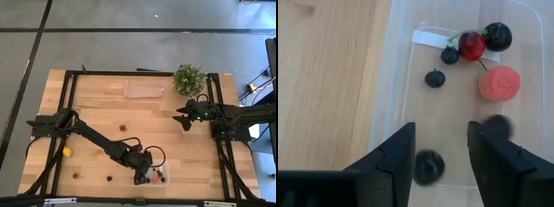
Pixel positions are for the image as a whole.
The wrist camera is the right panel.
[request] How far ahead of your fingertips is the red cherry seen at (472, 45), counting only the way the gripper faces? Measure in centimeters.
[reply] about 6.7cm
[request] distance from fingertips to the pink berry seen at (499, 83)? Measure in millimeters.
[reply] about 77mm
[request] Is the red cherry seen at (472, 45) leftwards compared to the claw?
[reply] no
